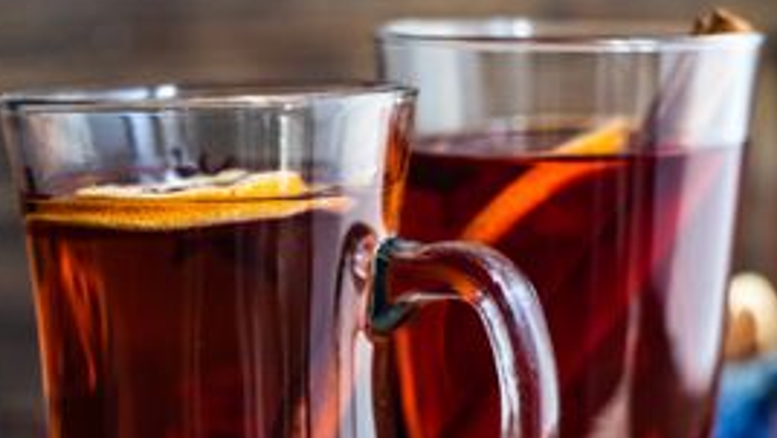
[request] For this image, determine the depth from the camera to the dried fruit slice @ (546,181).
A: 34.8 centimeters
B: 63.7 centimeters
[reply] B
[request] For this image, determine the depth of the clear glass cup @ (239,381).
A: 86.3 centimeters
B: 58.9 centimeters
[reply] B
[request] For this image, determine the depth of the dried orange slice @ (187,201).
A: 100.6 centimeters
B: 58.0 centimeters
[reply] B
